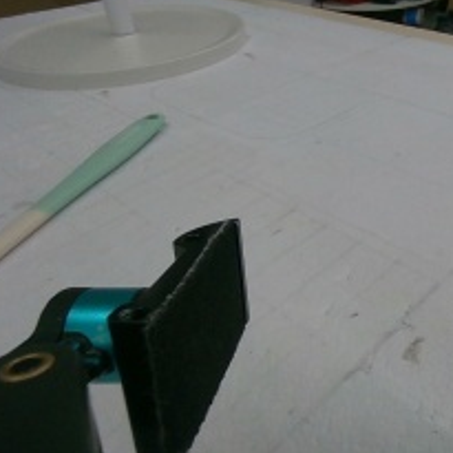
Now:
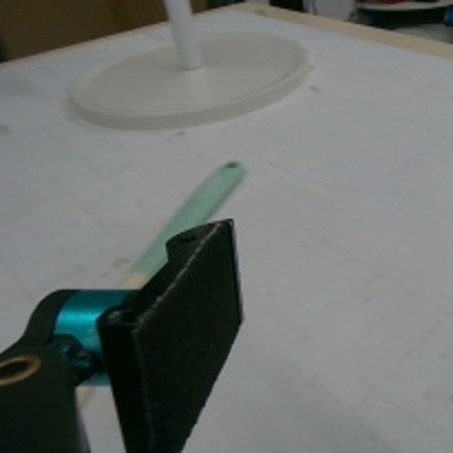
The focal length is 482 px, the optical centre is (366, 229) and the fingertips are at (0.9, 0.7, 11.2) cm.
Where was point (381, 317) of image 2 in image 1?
[289, 246]
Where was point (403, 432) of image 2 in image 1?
[299, 345]
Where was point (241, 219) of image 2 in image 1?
[158, 165]
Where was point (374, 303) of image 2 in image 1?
[284, 235]
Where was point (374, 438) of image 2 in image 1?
[269, 351]
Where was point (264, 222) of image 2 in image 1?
[180, 167]
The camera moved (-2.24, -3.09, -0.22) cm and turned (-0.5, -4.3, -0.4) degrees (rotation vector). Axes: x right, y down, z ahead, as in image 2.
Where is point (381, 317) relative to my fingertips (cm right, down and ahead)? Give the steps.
Same point in image 1: (289, 246)
Lens distortion: small
With the camera's turn undone = (289, 246) rotated by (0.5, 4.3, 0.4) degrees = (326, 241)
Parallax in y = 241 − 317 = -76 px
Pixels from centre = 241 − 229 = 12 px
Depth = (focal length × move down − pixels from centre × move ahead) / parallax = (482 × (-3.09) − 12 × (-0.22)) / (-76) = (-1489.38 − (-2.64)) / (-76) = -1486.74 / (-76) = 19.6 cm
Right of the camera = (x − centre x) × depth / focal length = (381 − 366) × 19.6 / 482 = 0.6 cm
Down from the camera = (y − centre y) × depth / focal length = (317 − 229) × 19.6 / 482 = 3.6 cm
From the fingertips = (right, down, depth) − fingertips = (0.6, 3.6, 19.6) − (0.9, 0.7, 11.2) = (-0.3, 2.9, 8.4) cm
Would closing now pinch that exact spot? no
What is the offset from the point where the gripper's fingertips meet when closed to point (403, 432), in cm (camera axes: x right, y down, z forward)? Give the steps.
Same point in image 1: (299, 345)
Lens distortion: small
With the camera's turn undone = (299, 345) rotated by (0.5, 4.3, 0.4) degrees = (335, 339)
Parallax in y = 339 − 432 = -93 px
Pixels from centre = 339 − 229 = 110 px
Depth = (focal length × move down − pixels from centre × move ahead) / parallax = (482 × (-3.09) − 110 × (-0.22)) / (-93) = (-1489.38 − (-24.2)) / (-93) = -1465.18 / (-93) = 15.8 cm
Right of the camera = (x − centre x) × depth / focal length = (403 − 366) × 15.8 / 482 = 1.2 cm
Down from the camera = (y − centre y) × depth / focal length = (432 − 229) × 15.8 / 482 = 6.7 cm
From the fingertips = (right, down, depth) − fingertips = (1.2, 6.7, 15.8) − (0.9, 0.7, 11.2) = (0.3, 6.0, 4.6) cm
Would closing now pinch that exact spot? no
